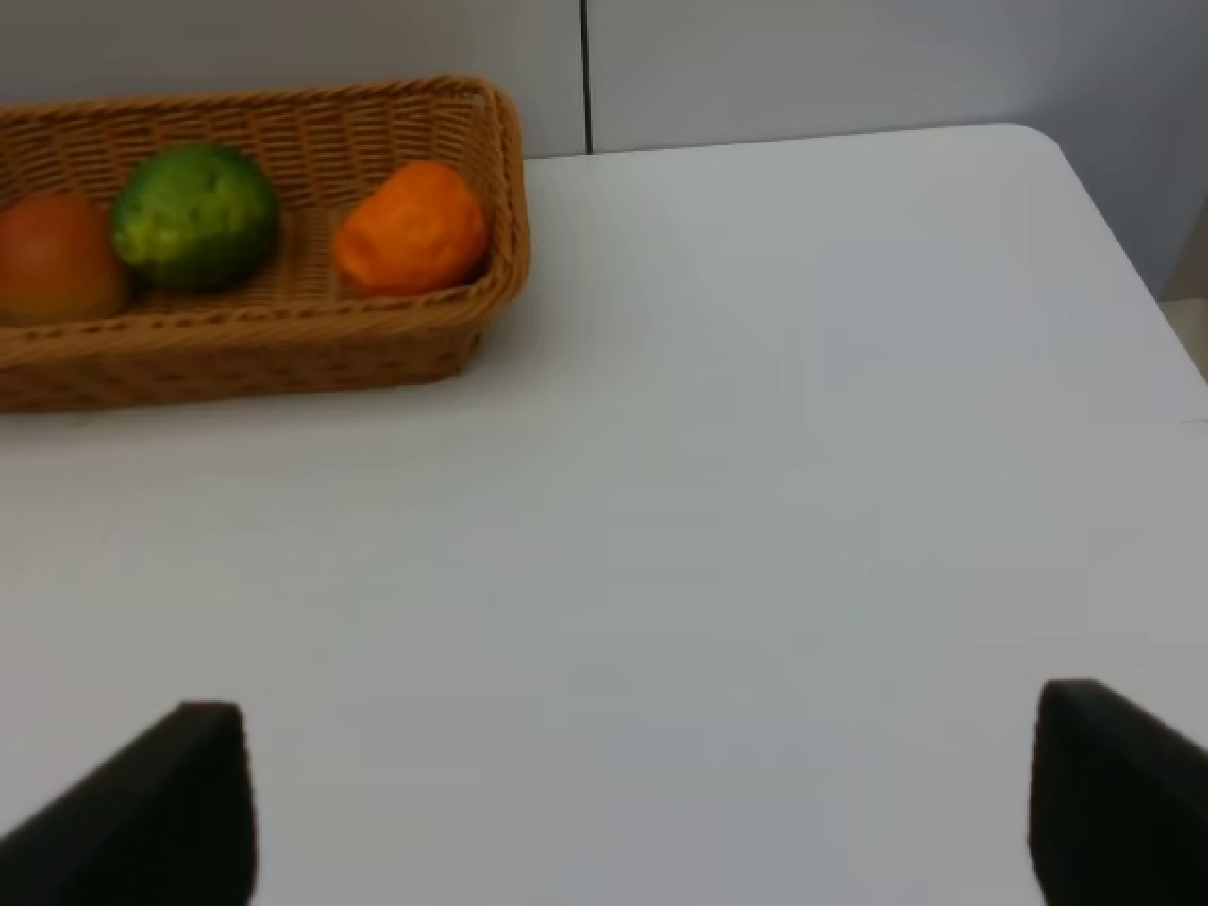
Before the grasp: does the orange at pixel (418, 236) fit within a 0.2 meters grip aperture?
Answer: Yes.
